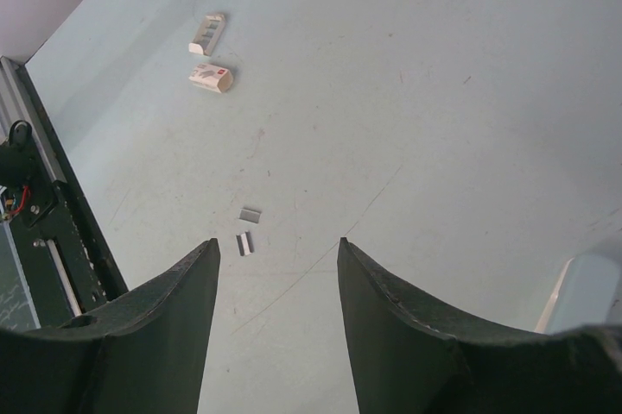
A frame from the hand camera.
> How far forward of the tool tip is the small white box seen at 210,77, along the tool axis (cm)? Answer in JSON.
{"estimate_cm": 35.9}
> Identify whether the small white box seen at 210,77 is left or right of the gripper in the image. Answer in JSON.
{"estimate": "left"}
